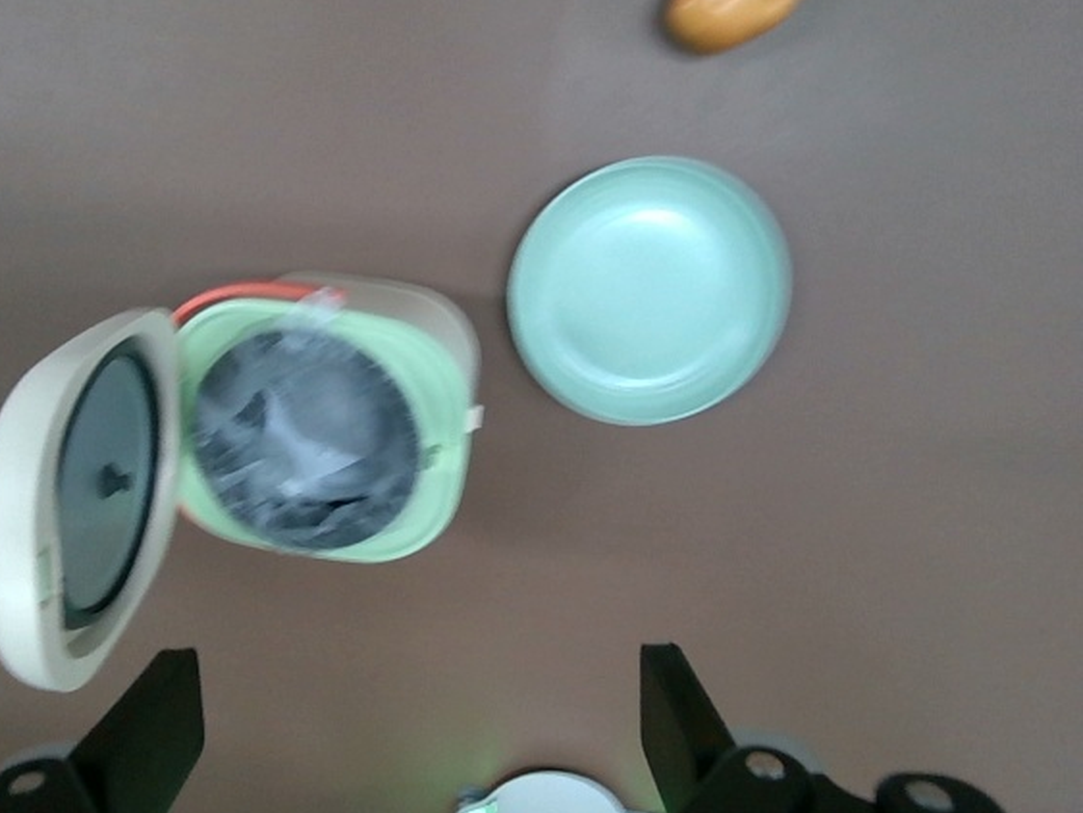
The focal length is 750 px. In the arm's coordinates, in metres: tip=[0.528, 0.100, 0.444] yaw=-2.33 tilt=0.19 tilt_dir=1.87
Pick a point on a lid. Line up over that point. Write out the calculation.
Lid: at (83, 447)
Spot straight below the gripper: (517, 289)
Offset right in the image: about -0.193 m
Offset up in the image: about -0.032 m
Image right, in the arm's axes = (cos(yaw), sin(yaw)) = (cos(-2.33), sin(-2.33)) = (-0.688, -0.725)
Image up, in the arm's axes = (-sin(yaw), cos(yaw)) = (0.725, -0.688)
Move = offset right * image right + offset up * image up = -0.193 * (-0.688, -0.725) + (-0.032) * (0.725, -0.688) = (0.110, 0.162) m
Target = tip + move = (0.528, 0.100) + (0.110, 0.162) = (0.638, 0.262) m
Distance to move = sqrt(0.110^2 + 0.162^2) = 0.196 m
Lined up before moving (within 0.02 m)? 0.196 >= 0.02, so no
